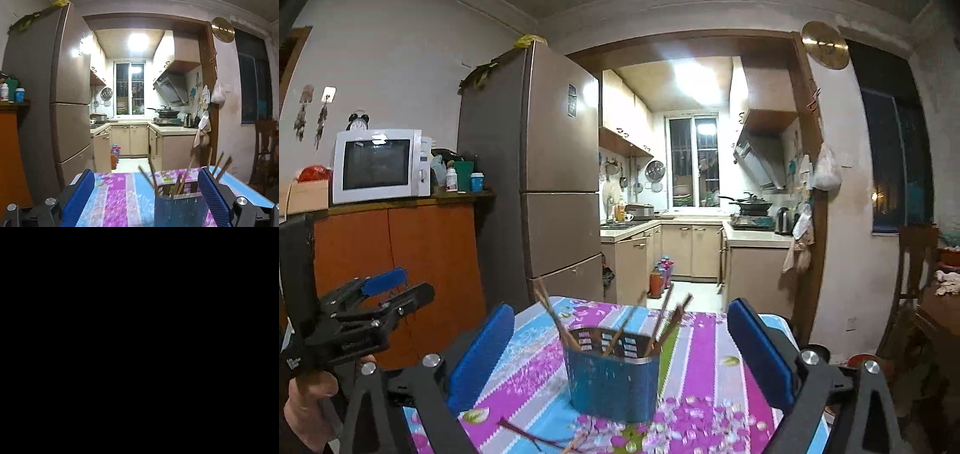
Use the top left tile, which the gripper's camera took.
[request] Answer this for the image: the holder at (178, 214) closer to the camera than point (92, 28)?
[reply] yes
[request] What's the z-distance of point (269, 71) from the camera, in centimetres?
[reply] Point (269, 71) sits about 167.8cm away.
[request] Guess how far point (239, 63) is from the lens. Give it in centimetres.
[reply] 158.3cm from the camera.
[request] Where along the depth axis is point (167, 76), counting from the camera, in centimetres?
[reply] Around 239.6cm.
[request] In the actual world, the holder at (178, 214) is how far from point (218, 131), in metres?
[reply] That's roughly 1.434m.
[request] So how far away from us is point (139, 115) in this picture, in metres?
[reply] Approximately 3.763m.
